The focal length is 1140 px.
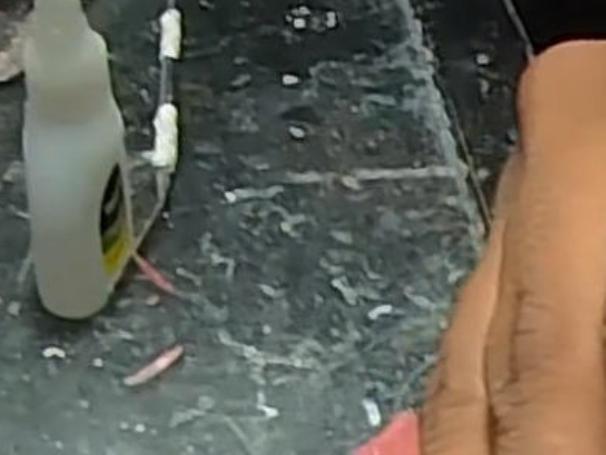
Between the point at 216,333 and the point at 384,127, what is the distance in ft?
0.309

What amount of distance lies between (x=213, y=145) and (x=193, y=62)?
0.043 meters

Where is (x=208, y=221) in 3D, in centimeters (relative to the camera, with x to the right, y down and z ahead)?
(-2.4, -0.2, 28.7)

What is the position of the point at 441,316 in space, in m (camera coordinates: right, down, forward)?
(0.032, 0.021, 0.264)

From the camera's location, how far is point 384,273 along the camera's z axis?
275 mm

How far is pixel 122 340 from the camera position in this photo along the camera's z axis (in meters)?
0.254

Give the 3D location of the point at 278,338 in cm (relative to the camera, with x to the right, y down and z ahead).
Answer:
(-0.6, 2.5, 25.6)

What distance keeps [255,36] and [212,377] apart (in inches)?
5.71

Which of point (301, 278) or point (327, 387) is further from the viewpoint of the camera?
point (301, 278)

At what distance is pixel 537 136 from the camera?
17.5cm

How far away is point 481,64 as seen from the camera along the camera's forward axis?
0.354m

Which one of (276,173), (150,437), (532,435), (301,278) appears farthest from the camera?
(276,173)

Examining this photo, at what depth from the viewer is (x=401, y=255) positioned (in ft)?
0.918

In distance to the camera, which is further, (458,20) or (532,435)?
(458,20)

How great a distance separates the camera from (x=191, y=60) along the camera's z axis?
0.344m

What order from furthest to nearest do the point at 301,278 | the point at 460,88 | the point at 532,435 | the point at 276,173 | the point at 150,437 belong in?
the point at 460,88 > the point at 276,173 > the point at 301,278 > the point at 150,437 > the point at 532,435

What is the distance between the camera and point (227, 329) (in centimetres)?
25.7

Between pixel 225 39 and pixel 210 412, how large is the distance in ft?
0.503

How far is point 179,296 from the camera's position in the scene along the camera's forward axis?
264 mm

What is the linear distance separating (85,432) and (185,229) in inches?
2.71

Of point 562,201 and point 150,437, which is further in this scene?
point 150,437

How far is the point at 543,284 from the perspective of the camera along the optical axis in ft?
0.494
